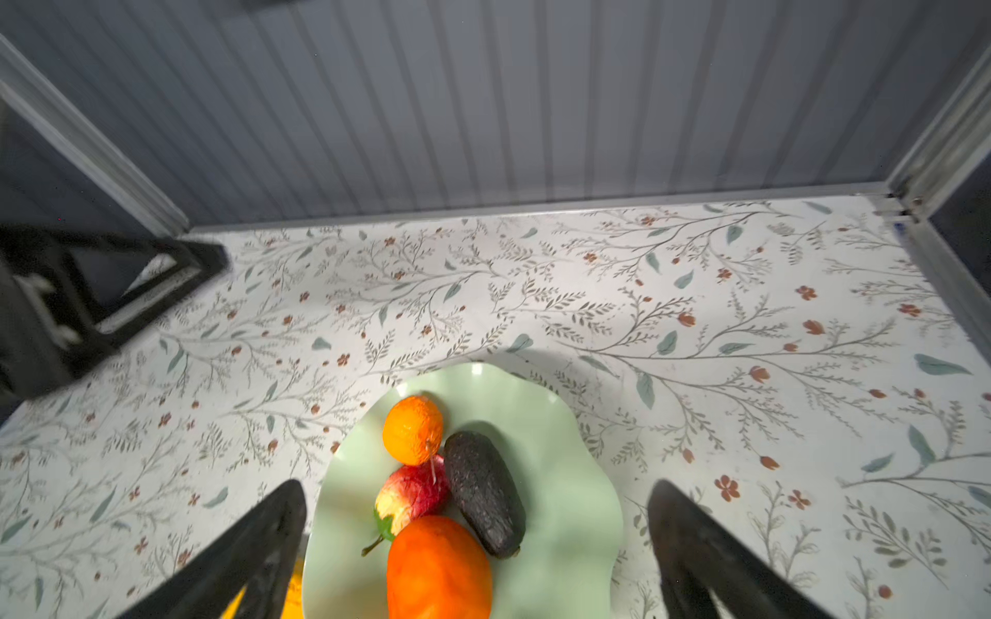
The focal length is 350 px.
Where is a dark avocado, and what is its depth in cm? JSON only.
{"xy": [480, 480], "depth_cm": 26.6}
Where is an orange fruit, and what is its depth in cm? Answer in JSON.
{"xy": [438, 574], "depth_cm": 21.8}
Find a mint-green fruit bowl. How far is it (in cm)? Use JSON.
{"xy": [552, 581], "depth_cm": 24.9}
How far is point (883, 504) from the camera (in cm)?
24.7
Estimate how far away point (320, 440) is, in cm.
37.1
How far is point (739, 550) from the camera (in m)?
0.067
